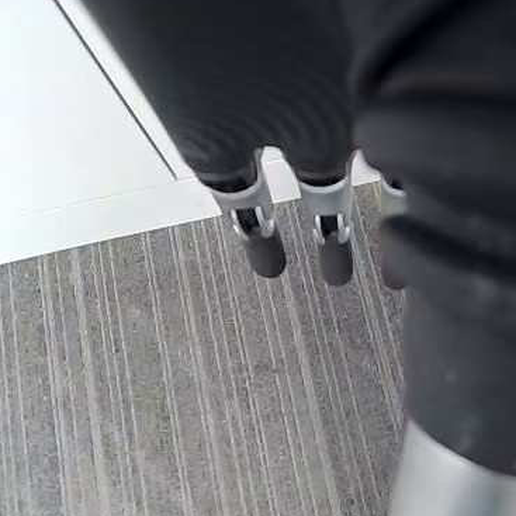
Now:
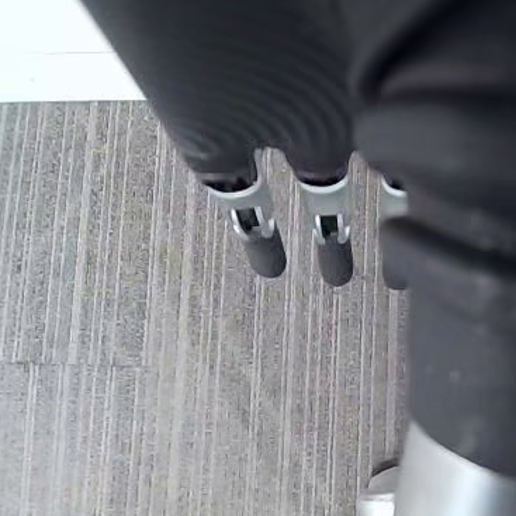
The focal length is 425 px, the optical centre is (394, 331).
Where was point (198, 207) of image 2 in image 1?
[95, 346]
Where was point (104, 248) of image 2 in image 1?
[5, 411]
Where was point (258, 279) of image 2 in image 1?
[169, 398]
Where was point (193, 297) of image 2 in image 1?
[105, 436]
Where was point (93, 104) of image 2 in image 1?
out of view
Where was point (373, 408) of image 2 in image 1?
[314, 498]
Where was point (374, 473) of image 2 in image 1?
out of view
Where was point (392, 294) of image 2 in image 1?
[307, 378]
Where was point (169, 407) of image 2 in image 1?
out of view
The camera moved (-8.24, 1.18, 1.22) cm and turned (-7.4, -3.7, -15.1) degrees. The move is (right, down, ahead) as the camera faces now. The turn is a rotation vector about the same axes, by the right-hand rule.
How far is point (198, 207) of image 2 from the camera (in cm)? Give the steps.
In image 1: (95, 346)
Lens distortion: small
Without the rotation = (95, 346) rotated by (7.4, 3.7, 15.1) degrees = (143, 219)
Disparity in x = 143 − 198 = -55 px
Pixels from centre = 143 − 394 = -251 px
Depth = (focal length × move right − pixels from centre × move ahead) / disparity = (425 × (-8.24) − (-251) × 1.22) / (-55) = (-3502 − (-306.22)) / (-55) = -3195.78 / (-55) = 58.1 cm
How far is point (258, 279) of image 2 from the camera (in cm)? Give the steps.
In image 1: (169, 398)
Lens distortion: small
Without the rotation = (169, 398) rotated by (7.4, 3.7, 15.1) degrees = (201, 287)
Disparity in x = 201 − 258 = -57 px
Pixels from centre = 201 − 394 = -193 px
Depth = (focal length × move right − pixels from centre × move ahead) / disparity = (425 × (-8.24) − (-193) × 1.22) / (-57) = (-3502 − (-235.46)) / (-57) = -3266.54 / (-57) = 57.3 cm
